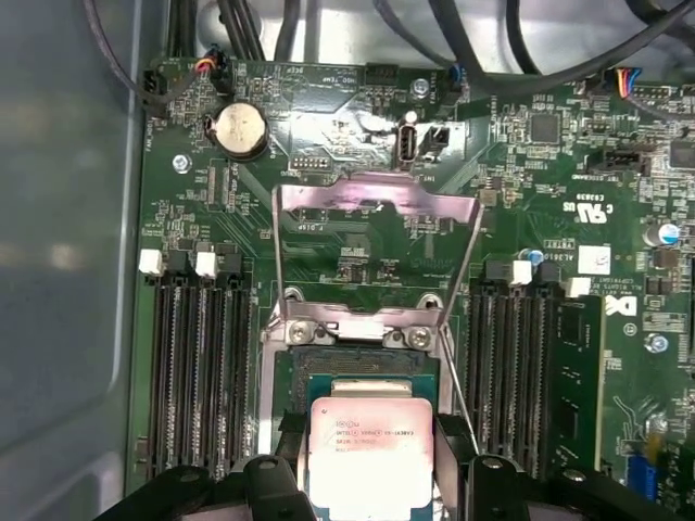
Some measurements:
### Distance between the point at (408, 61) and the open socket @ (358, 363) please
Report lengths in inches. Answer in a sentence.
I'd say 5.1 in.

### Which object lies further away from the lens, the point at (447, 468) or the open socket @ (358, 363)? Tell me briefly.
Probably the open socket @ (358, 363).

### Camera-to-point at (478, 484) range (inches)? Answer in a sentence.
Its depth is about 3.9 in.

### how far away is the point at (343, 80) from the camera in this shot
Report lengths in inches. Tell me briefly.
6.9 in or so.

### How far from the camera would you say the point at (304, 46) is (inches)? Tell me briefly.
Roughly 7.5 in.

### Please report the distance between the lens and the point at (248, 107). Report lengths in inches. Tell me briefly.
About 6.6 in from the camera.

